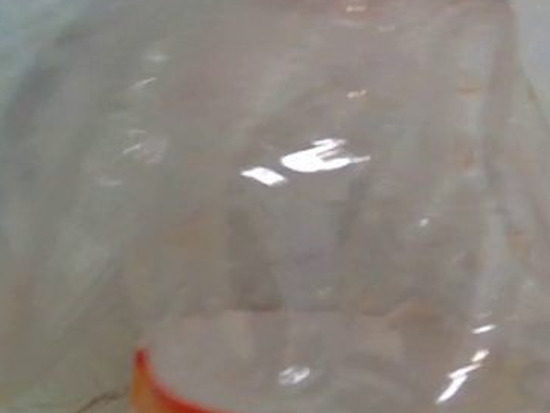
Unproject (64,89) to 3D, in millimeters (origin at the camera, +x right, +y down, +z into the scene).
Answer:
(-35, -19, 102)

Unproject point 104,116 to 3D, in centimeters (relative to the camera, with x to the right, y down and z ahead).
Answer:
(-2.8, -1.5, 10.2)

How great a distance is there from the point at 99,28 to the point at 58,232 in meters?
0.034

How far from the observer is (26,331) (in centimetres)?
10.1

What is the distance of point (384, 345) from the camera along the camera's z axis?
2.38 inches

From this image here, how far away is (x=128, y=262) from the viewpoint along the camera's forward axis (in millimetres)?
102

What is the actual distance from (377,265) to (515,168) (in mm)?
31

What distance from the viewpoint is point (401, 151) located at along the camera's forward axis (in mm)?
104

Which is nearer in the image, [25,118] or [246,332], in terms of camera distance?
[246,332]

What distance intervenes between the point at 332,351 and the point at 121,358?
0.179ft

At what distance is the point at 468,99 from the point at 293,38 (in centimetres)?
3.2

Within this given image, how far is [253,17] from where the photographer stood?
0.106 metres

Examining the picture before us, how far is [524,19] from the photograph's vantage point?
10.5cm

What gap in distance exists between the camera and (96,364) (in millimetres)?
102

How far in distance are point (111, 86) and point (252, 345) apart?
5.9 centimetres

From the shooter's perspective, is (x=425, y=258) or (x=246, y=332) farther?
(x=425, y=258)

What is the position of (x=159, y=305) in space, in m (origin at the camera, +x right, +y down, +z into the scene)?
(-0.019, 0.017, 0.100)

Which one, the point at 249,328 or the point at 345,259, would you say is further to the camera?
the point at 345,259

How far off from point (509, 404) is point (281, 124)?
60 mm

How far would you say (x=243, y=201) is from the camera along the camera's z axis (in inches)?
4.05

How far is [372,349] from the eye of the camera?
60 mm
